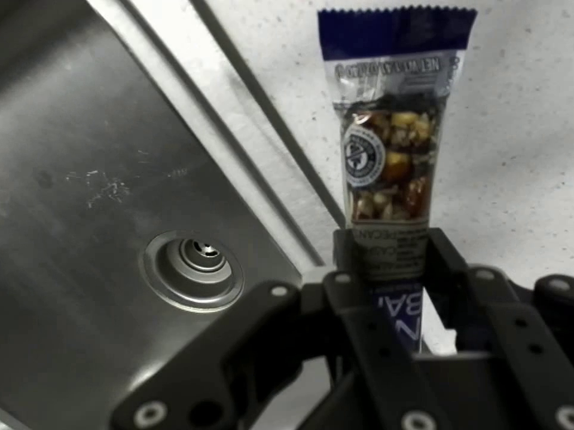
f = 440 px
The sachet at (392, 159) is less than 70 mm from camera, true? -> no
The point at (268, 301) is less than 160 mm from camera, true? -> yes
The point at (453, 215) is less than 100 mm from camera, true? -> no
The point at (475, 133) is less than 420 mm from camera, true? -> yes
